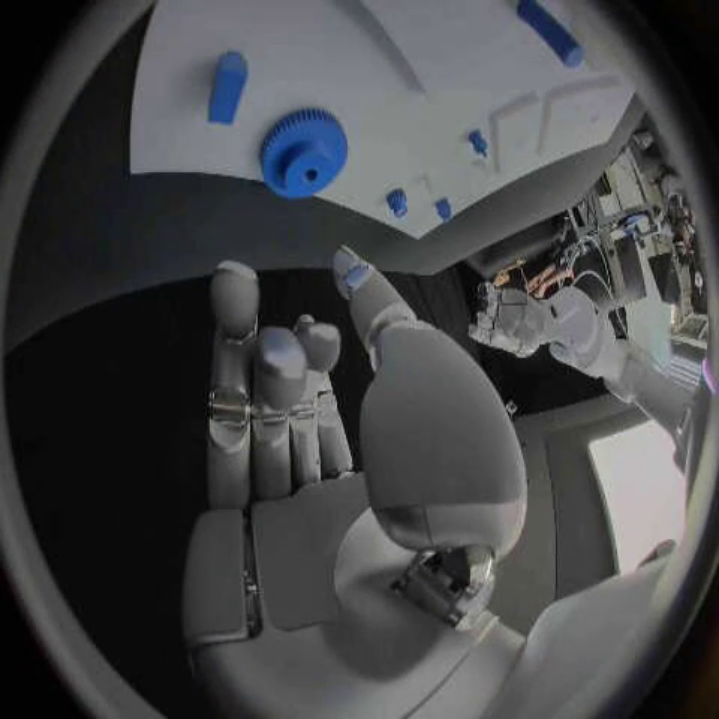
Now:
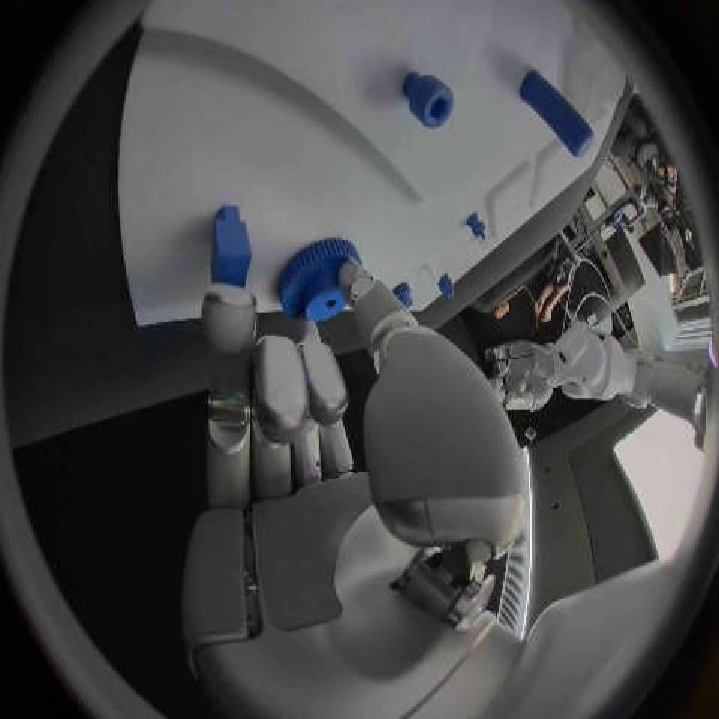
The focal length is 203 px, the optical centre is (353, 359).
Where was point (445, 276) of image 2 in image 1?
[445, 200]
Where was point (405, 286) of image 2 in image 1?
[400, 193]
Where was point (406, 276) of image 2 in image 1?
[402, 182]
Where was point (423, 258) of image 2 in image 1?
[421, 164]
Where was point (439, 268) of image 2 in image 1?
[438, 188]
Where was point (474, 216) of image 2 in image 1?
[476, 132]
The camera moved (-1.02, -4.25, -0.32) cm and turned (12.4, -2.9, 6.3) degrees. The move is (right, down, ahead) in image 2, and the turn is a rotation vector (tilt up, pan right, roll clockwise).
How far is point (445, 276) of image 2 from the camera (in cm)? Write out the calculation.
Same point in image 1: (445, 200)
Lens distortion: too large to triangulate
Depth by eye ≈ 25.9 cm
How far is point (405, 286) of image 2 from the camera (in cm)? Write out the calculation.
Same point in image 1: (400, 193)
Lens distortion: too large to triangulate
Depth by eye ≈ 21.5 cm
